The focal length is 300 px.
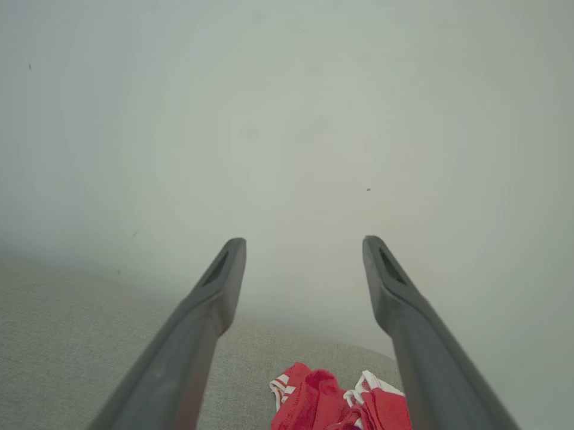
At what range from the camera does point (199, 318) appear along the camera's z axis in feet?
0.252

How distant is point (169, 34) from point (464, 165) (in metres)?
0.485

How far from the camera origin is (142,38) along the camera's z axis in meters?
0.434

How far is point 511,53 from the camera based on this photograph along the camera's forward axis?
38.9 cm

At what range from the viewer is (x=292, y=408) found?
26.9 centimetres

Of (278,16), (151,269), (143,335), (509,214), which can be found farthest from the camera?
(151,269)

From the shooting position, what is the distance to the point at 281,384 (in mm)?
322

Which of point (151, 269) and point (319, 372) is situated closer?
point (319, 372)

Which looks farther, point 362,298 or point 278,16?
point 362,298

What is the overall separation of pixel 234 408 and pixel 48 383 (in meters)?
0.170

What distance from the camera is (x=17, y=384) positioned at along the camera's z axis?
269 mm

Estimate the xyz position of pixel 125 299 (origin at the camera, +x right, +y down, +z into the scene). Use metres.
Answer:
(-0.213, 0.112, 0.408)

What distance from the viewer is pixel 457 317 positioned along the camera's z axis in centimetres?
53.5

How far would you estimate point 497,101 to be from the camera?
16.23 inches

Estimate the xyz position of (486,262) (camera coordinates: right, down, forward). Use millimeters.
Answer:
(353, 85, 493)

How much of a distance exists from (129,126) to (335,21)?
34.8cm

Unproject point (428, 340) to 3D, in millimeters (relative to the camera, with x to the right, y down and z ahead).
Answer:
(33, 30, 67)

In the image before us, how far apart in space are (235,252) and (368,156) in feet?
1.310

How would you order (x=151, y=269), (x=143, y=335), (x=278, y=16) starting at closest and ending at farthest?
(x=143, y=335), (x=278, y=16), (x=151, y=269)

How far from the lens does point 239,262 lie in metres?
0.100

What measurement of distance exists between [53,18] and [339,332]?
69.2 cm

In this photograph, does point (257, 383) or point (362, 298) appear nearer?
point (257, 383)

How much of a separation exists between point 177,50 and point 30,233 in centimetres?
43.0
